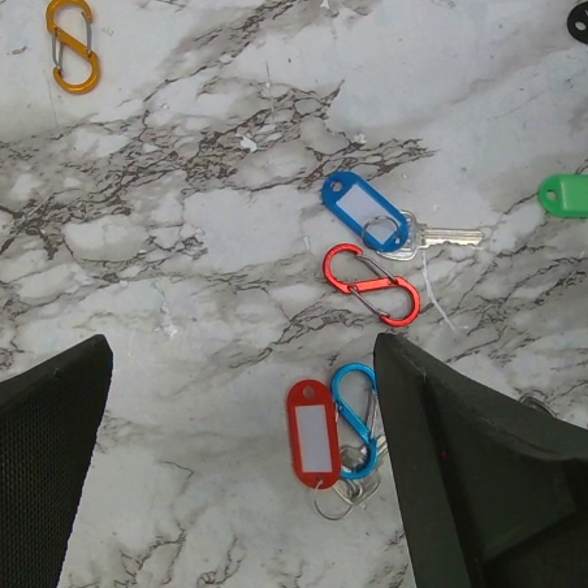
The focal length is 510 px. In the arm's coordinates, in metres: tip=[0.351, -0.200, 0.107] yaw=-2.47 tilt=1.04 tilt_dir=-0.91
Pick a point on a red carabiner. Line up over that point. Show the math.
Red carabiner: pixel (370, 285)
Spot straight below the gripper: (249, 353)
Gap right in the picture ≈ 0.057 m
Gap up in the picture ≈ 0.031 m
Picture right, in the arm's axes = (cos(yaw), sin(yaw)) = (cos(-2.47), sin(-2.47)) = (-0.783, -0.622)
Picture up, in the arm's axes = (-sin(yaw), cos(yaw)) = (0.622, -0.783)
Move = gap right × picture right + gap up × picture up = 0.057 × (-0.783, -0.622) + 0.031 × (0.622, -0.783) = (-0.025, -0.060) m
Goal = tip + move = (0.351, -0.200) + (-0.025, -0.060) = (0.326, -0.260) m
Distance to move = √((-0.025)² + (-0.060)²) = 0.065 m
Lined up to begin with (within 0.02 m)? 0.065 ≥ 0.02, so no
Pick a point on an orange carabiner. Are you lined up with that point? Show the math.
Orange carabiner: pixel (70, 44)
Spot straight below the gripper: (249, 353)
Gap right in the picture ≈ -0.089 m
Gap up in the picture ≈ 0.154 m
Picture right, in the arm's axes = (cos(yaw), sin(yaw)) = (cos(-2.47), sin(-2.47)) = (-0.783, -0.622)
Picture up, in the arm's axes = (-sin(yaw), cos(yaw)) = (0.622, -0.783)
Move = gap right × picture right + gap up × picture up = -0.089 × (-0.783, -0.622) + 0.154 × (0.622, -0.783) = (0.165, -0.065) m
Goal = tip + move = (0.351, -0.200) + (0.165, -0.065) = (0.516, -0.265) m
Distance to move = √(0.165² + (-0.065)²) = 0.177 m
Lined up (within 0.02 m)? 0.177 ≥ 0.02, so no
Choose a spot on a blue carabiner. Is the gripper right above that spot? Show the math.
Blue carabiner: pixel (357, 413)
Spot straight below the gripper: (249, 353)
Gap right in the picture ≈ 0.051 m
Gap up in the picture ≈ -0.028 m
Picture right, in the arm's axes = (cos(yaw), sin(yaw)) = (cos(-2.47), sin(-2.47)) = (-0.783, -0.622)
Picture up, in the arm's axes = (-sin(yaw), cos(yaw)) = (0.622, -0.783)
Move = gap right × picture right + gap up × picture up = 0.051 × (-0.783, -0.622) + (-0.028) × (0.622, -0.783) = (-0.057, -0.010) m
Goal = tip + move = (0.351, -0.200) + (-0.057, -0.010) = (0.294, -0.210) m
Distance to move = √((-0.057)² + (-0.010)²) = 0.058 m
Lined up (within 0.02 m)? 0.058 ≥ 0.02, so no
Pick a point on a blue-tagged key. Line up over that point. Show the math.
Blue-tagged key: pixel (367, 212)
Spot straight below the gripper: (249, 353)
Gap right in the picture ≈ 0.058 m
Gap up in the picture ≈ 0.066 m
Picture right, in the arm's axes = (cos(yaw), sin(yaw)) = (cos(-2.47), sin(-2.47)) = (-0.783, -0.622)
Picture up, in the arm's axes = (-sin(yaw), cos(yaw)) = (0.622, -0.783)
Move = gap right × picture right + gap up × picture up = 0.058 × (-0.783, -0.622) + 0.066 × (0.622, -0.783) = (-0.004, -0.088) m
Goal = tip + move = (0.351, -0.200) + (-0.004, -0.088) = (0.347, -0.288) m
Distance to move = √((-0.004)² + (-0.088)²) = 0.088 m
Lined up to begin with (within 0.02 m)? 0.088 ≥ 0.02, so no
